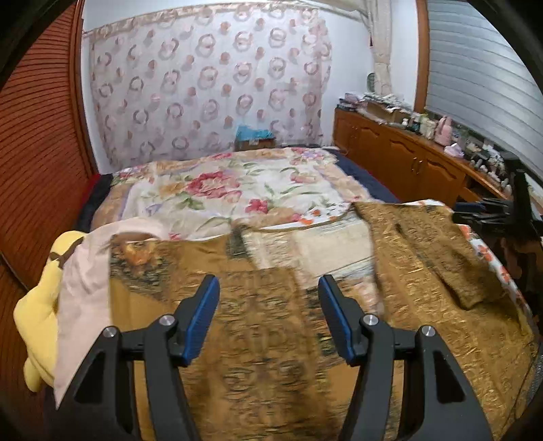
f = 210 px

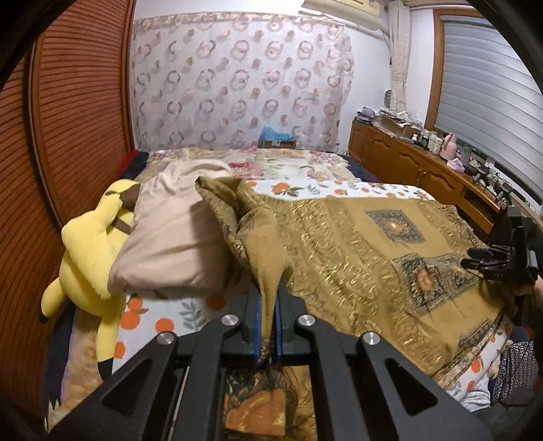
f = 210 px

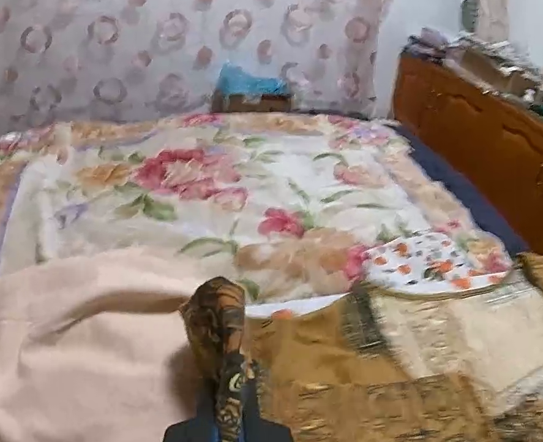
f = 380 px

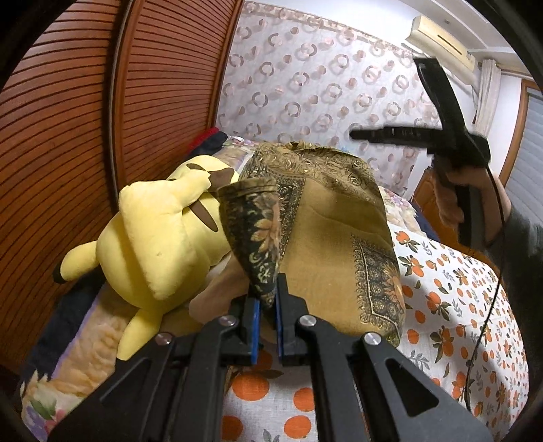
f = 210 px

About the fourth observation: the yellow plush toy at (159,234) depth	265 mm
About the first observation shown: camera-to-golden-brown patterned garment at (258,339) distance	160 mm
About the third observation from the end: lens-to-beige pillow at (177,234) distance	237 mm
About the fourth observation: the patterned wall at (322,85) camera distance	1578 mm
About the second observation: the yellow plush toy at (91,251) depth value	301 mm
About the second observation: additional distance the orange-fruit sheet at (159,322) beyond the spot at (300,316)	99 mm
